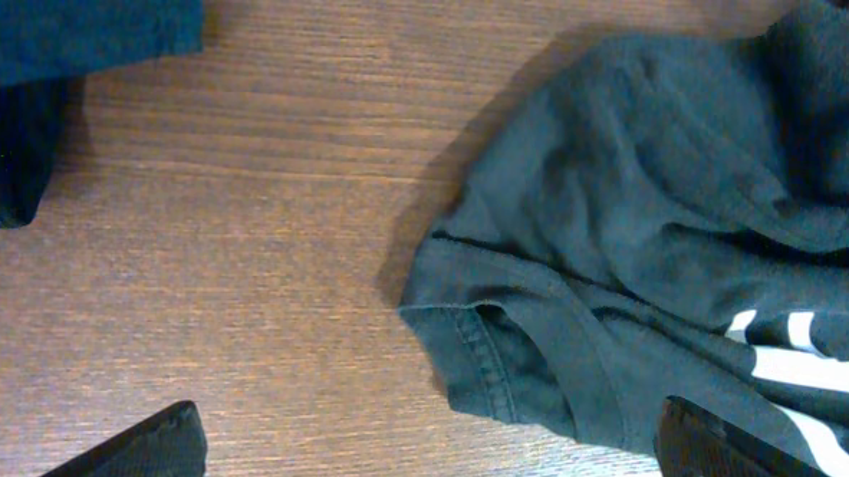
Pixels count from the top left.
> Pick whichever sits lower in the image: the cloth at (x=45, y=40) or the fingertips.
the fingertips
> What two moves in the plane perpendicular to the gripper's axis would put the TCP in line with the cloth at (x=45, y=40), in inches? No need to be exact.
left by 5; up by 3
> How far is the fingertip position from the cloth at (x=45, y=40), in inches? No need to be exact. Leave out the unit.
7
